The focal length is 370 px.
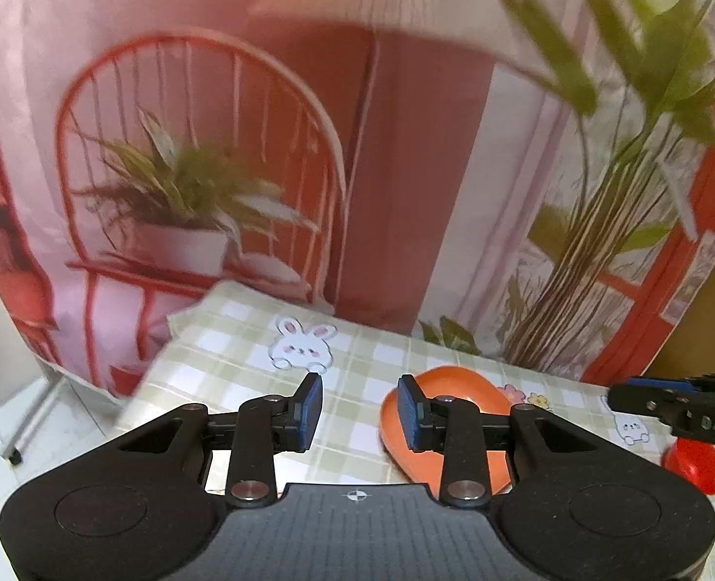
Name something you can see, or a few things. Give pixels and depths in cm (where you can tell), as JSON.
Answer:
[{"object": "white floor", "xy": [58, 434]}, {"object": "checked tablecloth", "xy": [247, 356], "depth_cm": 37.8}, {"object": "printed backdrop", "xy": [414, 184], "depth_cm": 34.0}, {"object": "orange plate", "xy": [457, 385], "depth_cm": 36.2}]

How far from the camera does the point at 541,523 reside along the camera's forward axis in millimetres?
45

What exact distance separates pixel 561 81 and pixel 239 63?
0.950ft

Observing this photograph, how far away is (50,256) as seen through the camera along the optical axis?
43.6 centimetres

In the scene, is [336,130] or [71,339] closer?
[336,130]

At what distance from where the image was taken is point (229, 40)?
0.261m

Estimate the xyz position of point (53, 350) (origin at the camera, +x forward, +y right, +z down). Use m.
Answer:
(0.545, -0.623, 0.121)

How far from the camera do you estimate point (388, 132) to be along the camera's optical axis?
310mm

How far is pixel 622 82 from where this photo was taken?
0.223m

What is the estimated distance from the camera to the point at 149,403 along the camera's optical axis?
0.303m

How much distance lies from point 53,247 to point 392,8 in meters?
0.572

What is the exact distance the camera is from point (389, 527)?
50 mm

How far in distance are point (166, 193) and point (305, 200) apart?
0.171 meters

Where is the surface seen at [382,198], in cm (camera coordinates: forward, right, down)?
(35.6, 2.5, -9.2)

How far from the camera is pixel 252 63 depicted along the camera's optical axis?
0.277m

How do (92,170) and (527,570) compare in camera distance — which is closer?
(527,570)

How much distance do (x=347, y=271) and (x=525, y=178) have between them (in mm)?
225

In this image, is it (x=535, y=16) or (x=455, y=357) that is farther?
(x=455, y=357)
